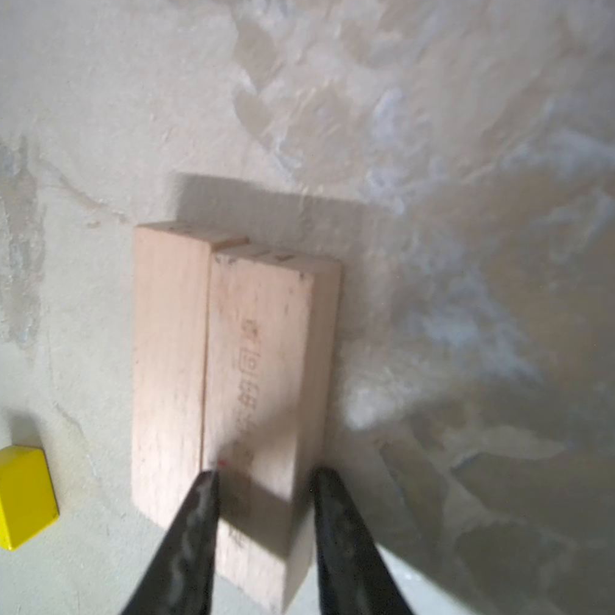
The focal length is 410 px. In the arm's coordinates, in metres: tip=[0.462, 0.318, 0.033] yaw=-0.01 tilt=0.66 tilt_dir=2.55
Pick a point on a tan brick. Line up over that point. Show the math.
Tan brick: at (260, 347)
Going straight down, the gripper lands at: (264, 499)
Error right in the picture ~ 0.003 m
Error up in the picture ~ 0.035 m
Picture right, in the arm's axes = (cos(yaw), sin(yaw)) = (cos(-0.01), sin(-0.01)) = (1.000, -0.010)
Picture up, in the arm's axes = (-sin(yaw), cos(yaw)) = (0.010, 1.000)
Move = error right * picture right + error up * picture up = 0.003 * (1.000, -0.010) + 0.035 * (0.010, 1.000) = (0.003, 0.035) m
Goal = tip + move = (0.462, 0.318) + (0.003, 0.035) = (0.465, 0.353) m
Length of the move = sqrt(0.003**2 + 0.035**2) = 0.035 m
Lined up before the move (within 0.02 m)? 0.035 >= 0.02, so no
